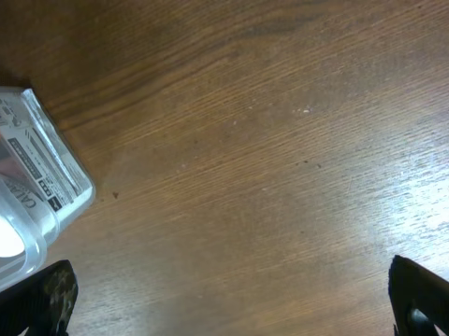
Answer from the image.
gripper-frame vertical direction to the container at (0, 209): Down.
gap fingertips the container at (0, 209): 143 mm.
